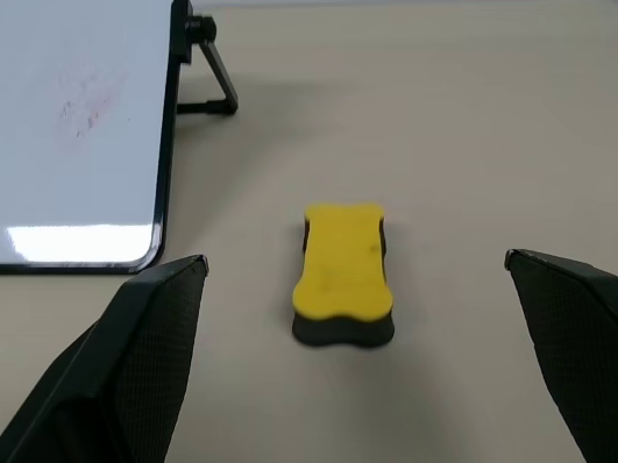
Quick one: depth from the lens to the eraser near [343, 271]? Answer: Roughly 20.0 cm
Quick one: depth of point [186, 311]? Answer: Roughly 8.9 cm
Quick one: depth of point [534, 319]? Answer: Roughly 9.3 cm
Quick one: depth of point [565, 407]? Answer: Roughly 8.1 cm
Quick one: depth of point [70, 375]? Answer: Roughly 5.9 cm
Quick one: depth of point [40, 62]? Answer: Roughly 25.4 cm
